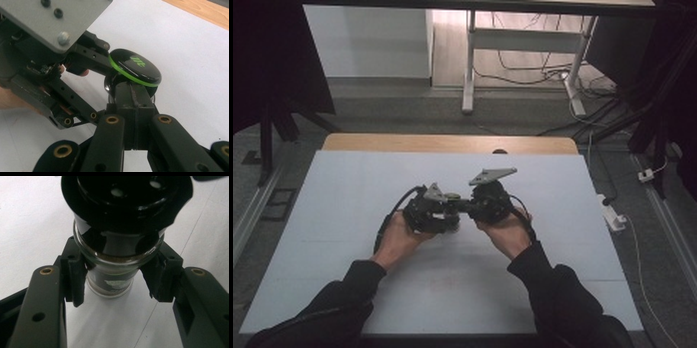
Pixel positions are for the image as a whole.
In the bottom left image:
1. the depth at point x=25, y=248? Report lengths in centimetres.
14.8 centimetres
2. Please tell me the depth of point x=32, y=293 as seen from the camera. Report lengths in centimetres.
4.1 centimetres
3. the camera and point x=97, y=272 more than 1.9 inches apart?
yes
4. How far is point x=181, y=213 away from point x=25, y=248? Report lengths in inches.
6.8 inches
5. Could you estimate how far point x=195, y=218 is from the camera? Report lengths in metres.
0.181 metres
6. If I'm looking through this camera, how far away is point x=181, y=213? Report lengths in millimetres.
182 millimetres
